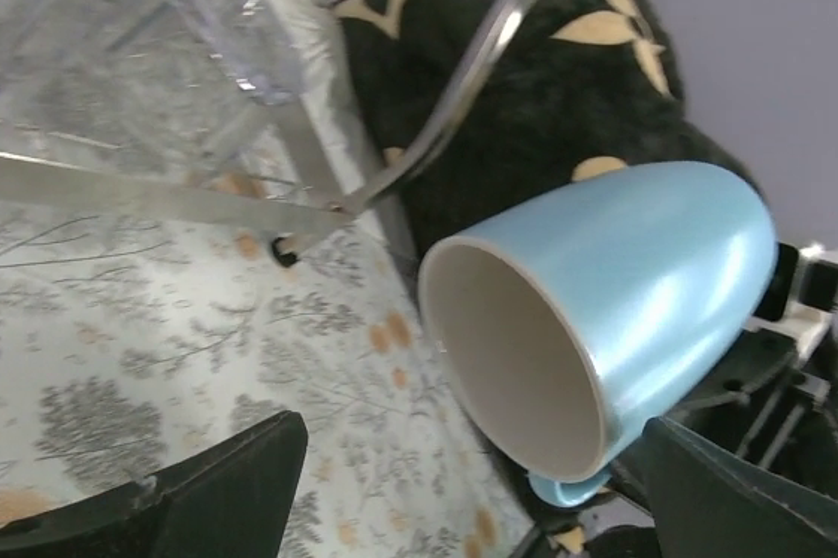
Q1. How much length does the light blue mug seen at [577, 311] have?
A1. 11.8 centimeters

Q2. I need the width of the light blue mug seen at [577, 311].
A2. 7.3 centimeters

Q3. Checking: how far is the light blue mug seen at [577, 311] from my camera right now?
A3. 14.1 centimeters

